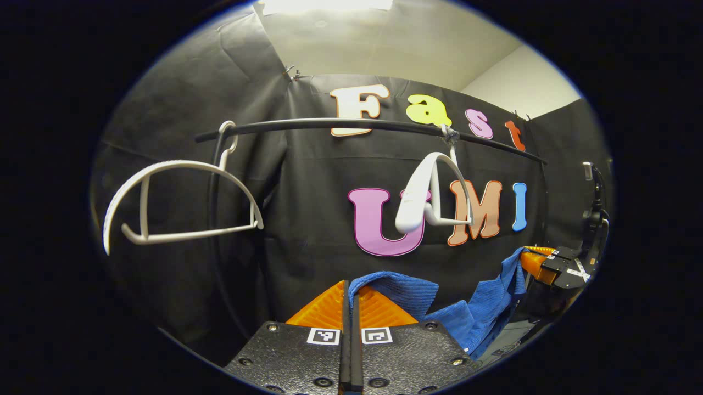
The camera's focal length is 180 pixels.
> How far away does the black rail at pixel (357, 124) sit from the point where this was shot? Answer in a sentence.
The black rail at pixel (357, 124) sits about 23.5 cm away.
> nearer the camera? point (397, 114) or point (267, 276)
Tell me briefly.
Point (267, 276), by the look of it.
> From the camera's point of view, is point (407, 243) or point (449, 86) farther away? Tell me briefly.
point (449, 86)
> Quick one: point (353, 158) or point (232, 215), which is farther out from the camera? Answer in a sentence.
The more distant is point (353, 158).
